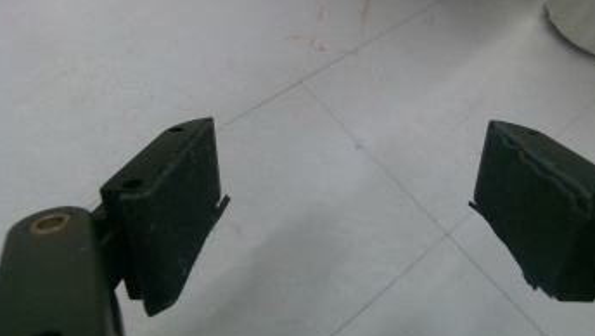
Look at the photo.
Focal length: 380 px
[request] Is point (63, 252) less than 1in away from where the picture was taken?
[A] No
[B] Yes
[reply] [A]
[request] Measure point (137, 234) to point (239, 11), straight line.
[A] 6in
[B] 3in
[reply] [A]
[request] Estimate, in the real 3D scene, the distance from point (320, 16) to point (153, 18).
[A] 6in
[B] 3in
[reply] [B]
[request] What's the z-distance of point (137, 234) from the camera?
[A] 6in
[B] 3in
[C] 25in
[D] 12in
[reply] [B]
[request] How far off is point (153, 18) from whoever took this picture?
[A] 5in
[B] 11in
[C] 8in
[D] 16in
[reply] [C]
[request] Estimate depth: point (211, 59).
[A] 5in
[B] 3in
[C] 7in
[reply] [C]
